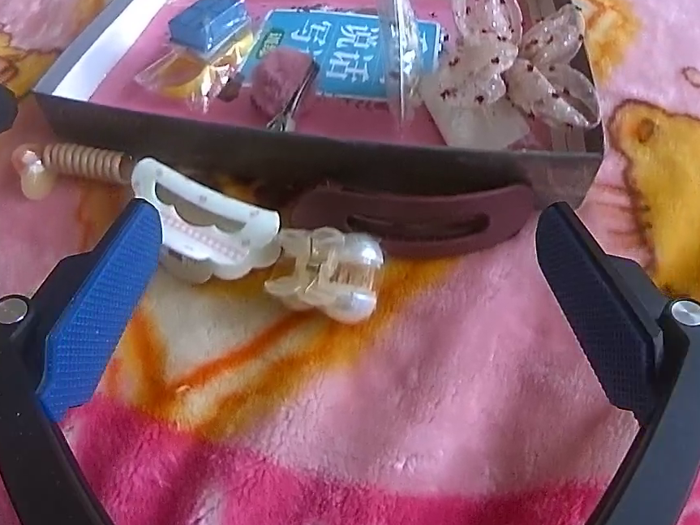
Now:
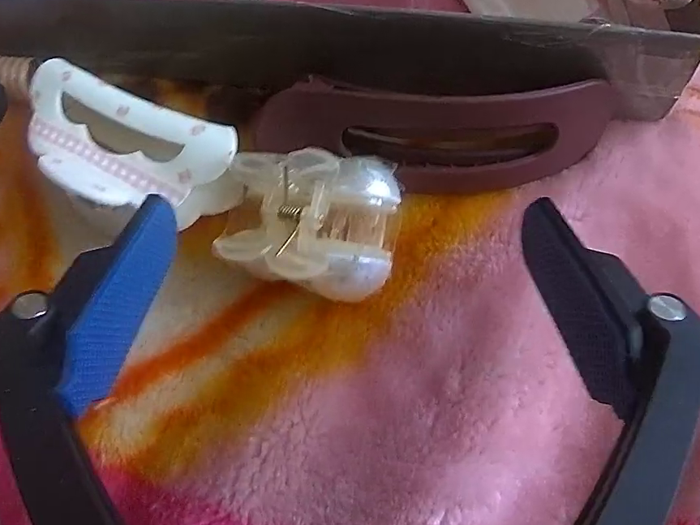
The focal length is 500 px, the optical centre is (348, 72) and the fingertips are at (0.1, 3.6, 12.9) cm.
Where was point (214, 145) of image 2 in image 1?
[265, 224]
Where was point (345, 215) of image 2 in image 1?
[348, 268]
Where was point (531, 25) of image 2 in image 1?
[473, 152]
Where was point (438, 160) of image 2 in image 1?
[409, 236]
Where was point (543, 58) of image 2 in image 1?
[483, 171]
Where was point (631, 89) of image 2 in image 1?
[547, 190]
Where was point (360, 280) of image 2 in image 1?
[355, 308]
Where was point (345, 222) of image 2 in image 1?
[347, 272]
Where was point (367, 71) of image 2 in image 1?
[365, 178]
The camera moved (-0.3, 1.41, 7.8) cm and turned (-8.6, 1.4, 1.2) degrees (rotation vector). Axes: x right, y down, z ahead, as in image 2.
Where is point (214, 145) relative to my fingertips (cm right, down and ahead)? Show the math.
In image 1: (265, 224)
Lens distortion: small
With the camera's turn undone = (265, 224) rotated by (8.6, -1.4, -1.2) degrees = (258, 147)
Parallax in x = 258 - 214 = 44 px
Pixels from centre = 258 - 348 = -90 px
Depth = (focal length × move right - pixels from centre × move ahead) / parallax = (500 × (-0.3) - (-90) × 7.8) / 44 = (-150 - (-702)) / 44 = 552 / 44 = 12.5 cm
Right of the camera ≈ -3.5 cm
Down from the camera ≈ 1.9 cm
Offset = (right, down, depth) - fingertips = (-3.5, 1.9, 12.5) - (0.1, 3.6, 12.9) = (-3.6, -1.7, -0.4) cm
Between the fingers? maybe
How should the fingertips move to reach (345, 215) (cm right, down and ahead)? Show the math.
In image 1: (348, 268)
Lens distortion: too large to triangulate
Depth ≈ 11.7 cm
Right of the camera ≈ -0.1 cm
Down from the camera ≈ 3.5 cm
Offset = (right, down, depth) - fingertips = (-0.1, 3.5, 11.7) - (0.1, 3.6, 12.9) = (-0.2, -0.1, -1.2) cm
Between the fingers? yes
